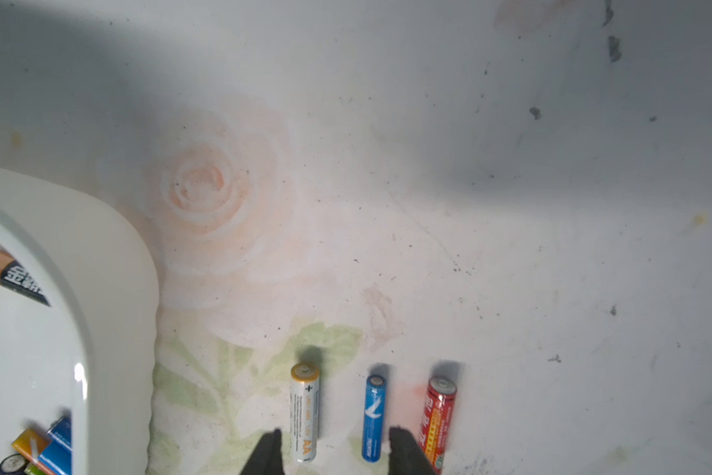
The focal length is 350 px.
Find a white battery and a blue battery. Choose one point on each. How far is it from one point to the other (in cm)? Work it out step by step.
White battery: at (303, 372), depth: about 17.2 cm
Blue battery: at (375, 383), depth: about 17.2 cm
Difference across the image: about 3.6 cm
Depth difference = 17.2 - 17.2 = 0.0 cm
Straight-line distance = sqrt(difference across the image^2 + depth difference^2) = sqrt(3.6^2 + 0.0^2) = 3.6 cm
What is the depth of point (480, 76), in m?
0.138
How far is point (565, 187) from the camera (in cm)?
14.7
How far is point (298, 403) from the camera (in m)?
0.171
